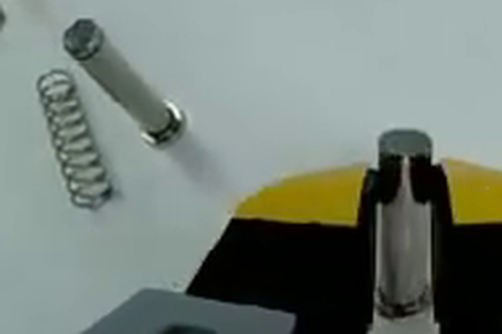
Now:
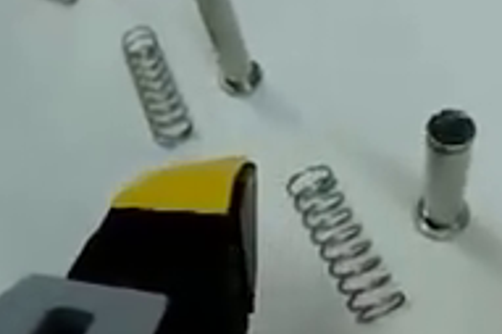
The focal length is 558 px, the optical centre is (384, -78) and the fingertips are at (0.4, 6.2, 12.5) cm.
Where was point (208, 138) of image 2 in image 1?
[134, 196]
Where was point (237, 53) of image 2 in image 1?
[149, 104]
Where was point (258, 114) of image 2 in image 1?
[182, 166]
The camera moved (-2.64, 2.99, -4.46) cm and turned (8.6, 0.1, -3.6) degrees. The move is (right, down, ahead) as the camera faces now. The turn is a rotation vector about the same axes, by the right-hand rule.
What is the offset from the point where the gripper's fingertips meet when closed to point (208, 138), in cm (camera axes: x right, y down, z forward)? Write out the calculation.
Match in image 1: (134, 196)
Lens distortion: too large to triangulate
Depth by eye ≈ 18.6 cm
Right of the camera ≈ -6.4 cm
Down from the camera ≈ 7.9 cm
Offset = (right, down, depth) - fingertips = (-6.4, 7.9, 18.6) - (0.4, 6.2, 12.5) = (-6.8, 1.7, 6.1) cm
Is that point where the fingertips would close? no
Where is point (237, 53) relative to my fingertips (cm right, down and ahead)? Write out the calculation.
Match in image 1: (149, 104)
Lens distortion: too large to triangulate
Depth by eye ≈ 19.3 cm
Right of the camera ≈ -5.3 cm
Down from the camera ≈ 4.8 cm
Offset = (right, down, depth) - fingertips = (-5.3, 4.8, 19.3) - (0.4, 6.2, 12.5) = (-5.7, -1.4, 6.8) cm
Is that point where the fingertips would close? no
